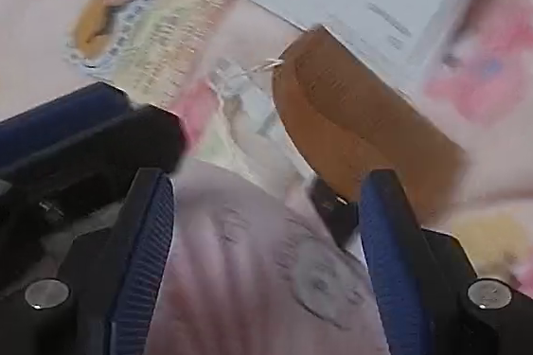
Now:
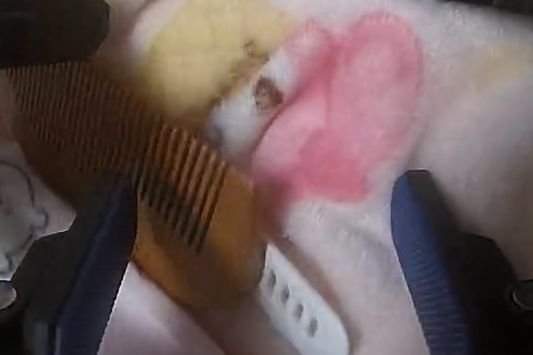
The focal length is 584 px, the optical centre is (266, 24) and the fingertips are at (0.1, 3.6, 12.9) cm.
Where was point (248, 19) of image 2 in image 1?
[513, 240]
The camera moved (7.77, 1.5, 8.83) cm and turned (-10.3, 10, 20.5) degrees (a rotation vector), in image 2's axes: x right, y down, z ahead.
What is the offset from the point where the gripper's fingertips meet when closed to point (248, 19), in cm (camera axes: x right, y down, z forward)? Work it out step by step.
Same point in image 1: (513, 240)
Lens distortion: too large to triangulate
Depth by eye ≈ 12.7 cm
Right of the camera = (x − centre x) × depth / focal length = (248 − 266) × 12.7 / 584 = -0.4 cm
Down from the camera = (y − centre y) × depth / focal length = (19 − 24) × 12.7 / 584 = -0.1 cm
Offset = (right, down, depth) − fingertips = (-0.4, -0.1, 12.7) − (0.1, 3.6, 12.9) = (-0.5, -3.7, -0.2) cm
Would the fingertips close on that exact spot? no
